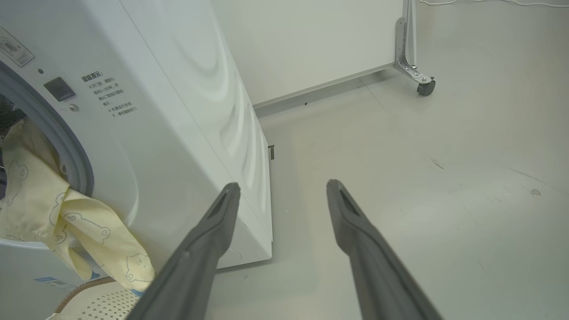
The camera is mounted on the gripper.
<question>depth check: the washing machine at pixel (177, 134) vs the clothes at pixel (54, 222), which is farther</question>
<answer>clothes</answer>
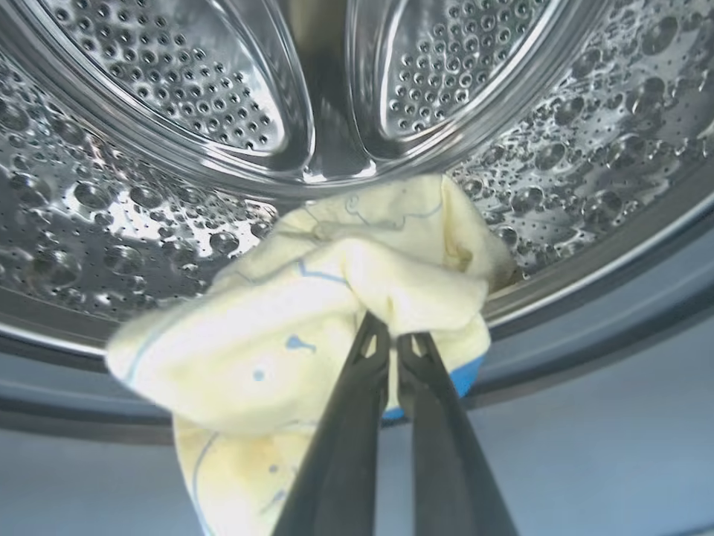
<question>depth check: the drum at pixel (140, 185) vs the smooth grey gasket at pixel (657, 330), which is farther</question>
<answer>drum</answer>
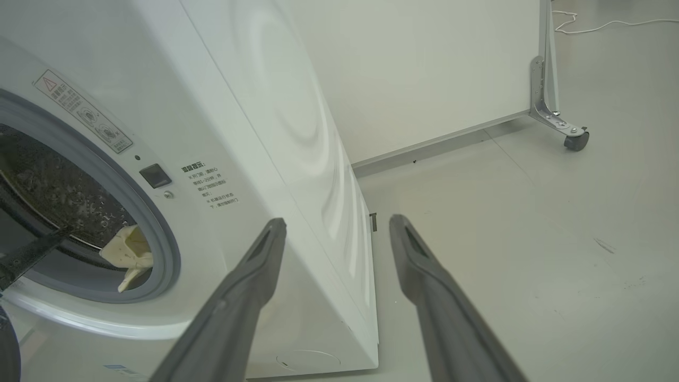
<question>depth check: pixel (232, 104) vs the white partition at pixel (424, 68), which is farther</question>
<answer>white partition at pixel (424, 68)</answer>
